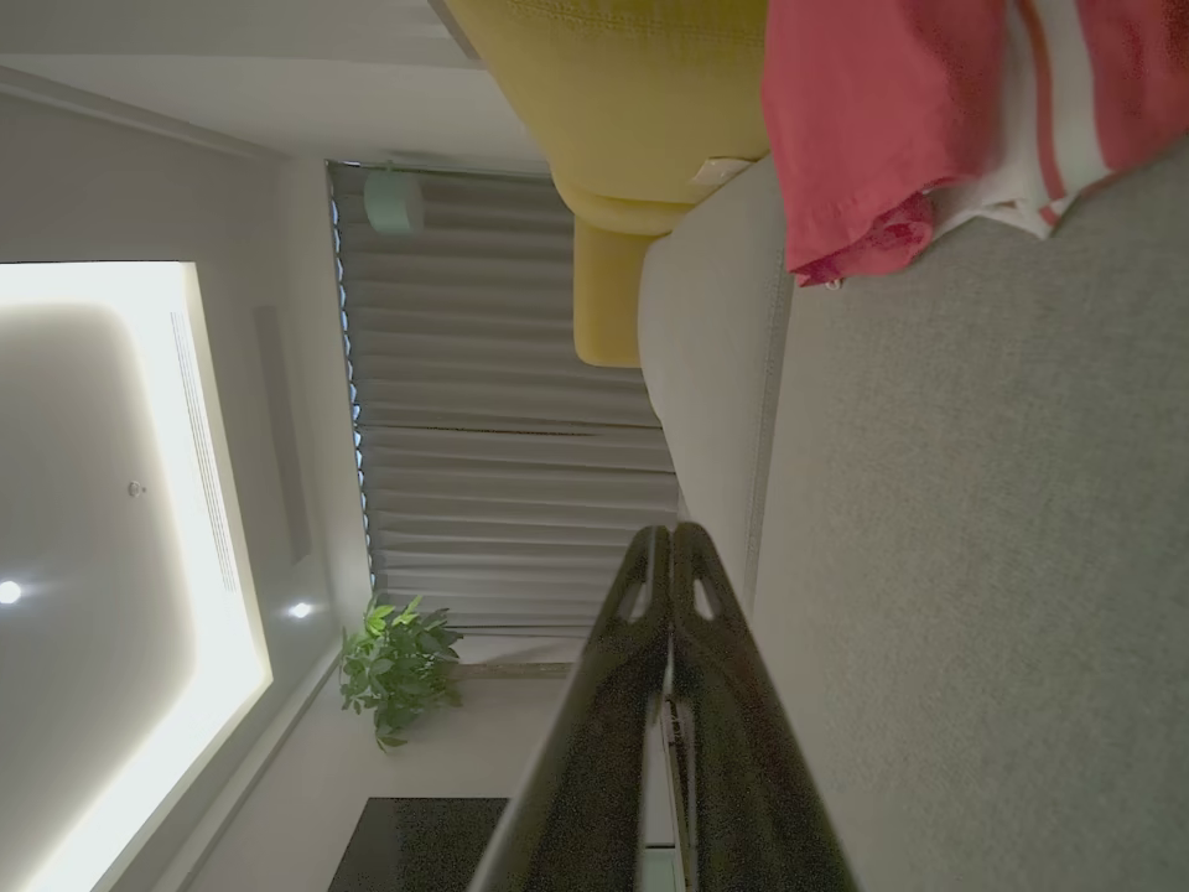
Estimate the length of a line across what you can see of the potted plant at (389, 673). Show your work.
Real size ≈ 72.8 cm
Edge pixels: (343, 705), (453, 630)
Apparent size = √((453 − 343)² + (705 − 630)²) = 133 px
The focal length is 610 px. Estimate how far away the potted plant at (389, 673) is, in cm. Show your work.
Distance from the camera = focal length × real size / apparent size = 610 × 72.8 / 133 = 333.9 cm
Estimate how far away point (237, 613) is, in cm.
325.4
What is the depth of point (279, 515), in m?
3.546
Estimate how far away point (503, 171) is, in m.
3.407
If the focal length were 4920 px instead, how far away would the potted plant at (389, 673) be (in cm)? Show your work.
Distance from the camera = focal length × real size / apparent size = 4920 × 72.8 / 133 = 2693.1 cm
